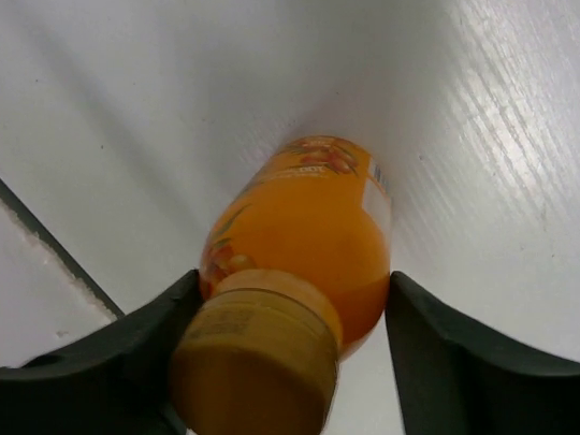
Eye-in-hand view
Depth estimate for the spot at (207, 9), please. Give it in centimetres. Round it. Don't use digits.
seventeen centimetres
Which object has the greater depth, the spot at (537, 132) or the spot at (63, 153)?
the spot at (63, 153)
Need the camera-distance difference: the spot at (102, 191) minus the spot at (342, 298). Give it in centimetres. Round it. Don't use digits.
eleven centimetres
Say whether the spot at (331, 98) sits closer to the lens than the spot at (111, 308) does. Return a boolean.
true
